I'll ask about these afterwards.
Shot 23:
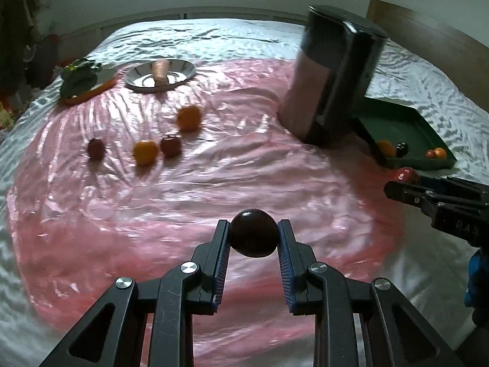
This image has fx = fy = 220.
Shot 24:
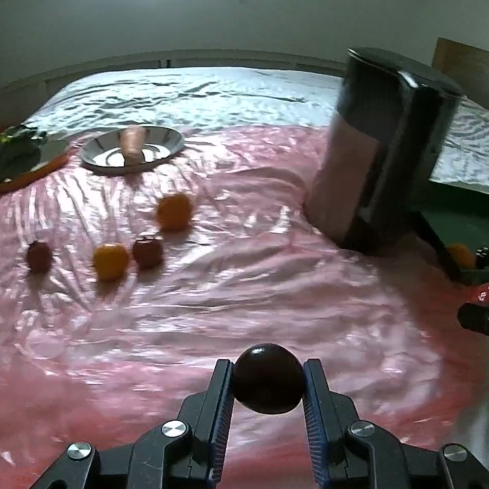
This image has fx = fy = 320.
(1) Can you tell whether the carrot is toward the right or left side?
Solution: left
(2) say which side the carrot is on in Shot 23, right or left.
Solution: left
